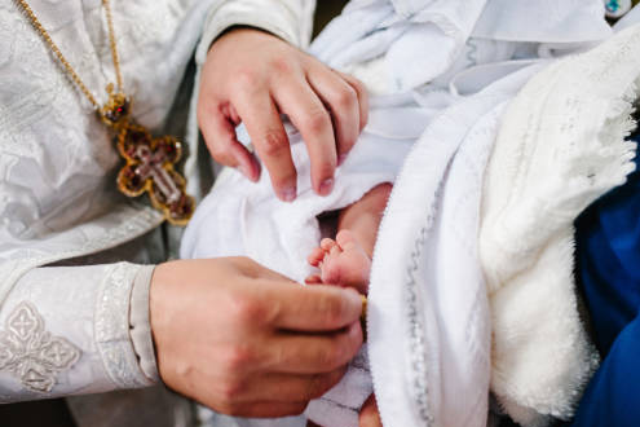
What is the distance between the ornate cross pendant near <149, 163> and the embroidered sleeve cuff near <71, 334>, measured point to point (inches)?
around 7.1 inches
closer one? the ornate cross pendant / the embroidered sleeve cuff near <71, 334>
the embroidered sleeve cuff
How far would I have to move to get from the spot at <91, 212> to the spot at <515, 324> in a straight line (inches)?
around 11.8 inches
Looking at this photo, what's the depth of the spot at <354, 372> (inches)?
around 11.3 inches
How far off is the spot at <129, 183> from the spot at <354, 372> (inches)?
around 8.9 inches
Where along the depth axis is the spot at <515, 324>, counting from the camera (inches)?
around 10.1 inches
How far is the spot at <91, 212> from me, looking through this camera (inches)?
around 15.7 inches
